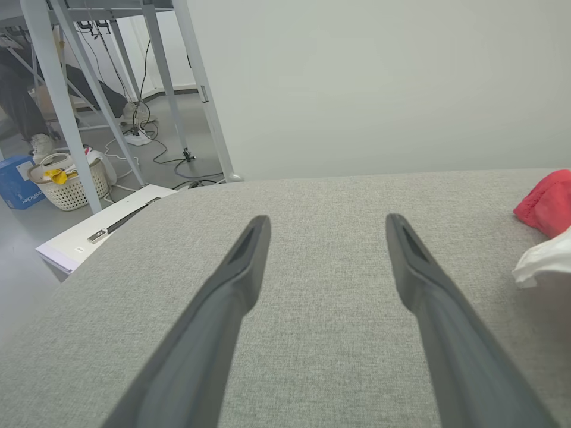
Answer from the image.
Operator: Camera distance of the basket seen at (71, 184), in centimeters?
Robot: 108 centimeters.
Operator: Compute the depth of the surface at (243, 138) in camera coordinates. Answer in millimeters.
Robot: About 629 millimeters from the camera.
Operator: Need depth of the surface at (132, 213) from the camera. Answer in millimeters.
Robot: It's about 744 millimeters away.
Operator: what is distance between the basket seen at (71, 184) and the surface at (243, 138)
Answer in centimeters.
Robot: Approximately 80 centimeters.
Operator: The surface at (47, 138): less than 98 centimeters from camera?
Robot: no
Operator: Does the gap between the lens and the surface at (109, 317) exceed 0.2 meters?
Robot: yes
